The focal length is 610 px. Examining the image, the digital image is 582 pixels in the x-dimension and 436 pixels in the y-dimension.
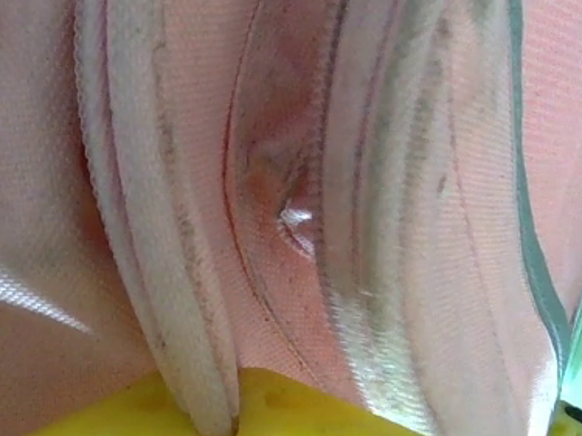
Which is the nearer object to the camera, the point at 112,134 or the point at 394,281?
the point at 112,134

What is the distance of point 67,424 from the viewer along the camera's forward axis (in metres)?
0.072

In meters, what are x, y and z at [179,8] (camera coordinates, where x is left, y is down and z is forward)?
(0.016, -0.029, 0.083)

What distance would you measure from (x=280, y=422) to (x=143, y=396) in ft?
0.062

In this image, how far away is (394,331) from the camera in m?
0.105

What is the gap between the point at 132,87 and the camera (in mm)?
76

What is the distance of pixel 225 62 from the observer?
92mm

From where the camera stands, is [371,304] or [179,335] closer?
[179,335]

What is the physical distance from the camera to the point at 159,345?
3.18 inches

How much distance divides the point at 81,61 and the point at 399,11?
0.047 m

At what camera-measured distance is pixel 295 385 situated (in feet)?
0.284

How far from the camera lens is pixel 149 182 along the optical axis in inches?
3.06

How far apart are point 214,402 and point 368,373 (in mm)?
37

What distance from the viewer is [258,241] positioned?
10.4 cm

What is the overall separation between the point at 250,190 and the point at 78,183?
0.097ft

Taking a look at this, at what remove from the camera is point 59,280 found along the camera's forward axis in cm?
8.8

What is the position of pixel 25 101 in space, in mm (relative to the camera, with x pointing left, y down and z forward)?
(37, -16, 80)

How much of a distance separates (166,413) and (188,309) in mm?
13

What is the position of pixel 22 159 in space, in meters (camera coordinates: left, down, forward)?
(0.038, -0.008, 0.082)
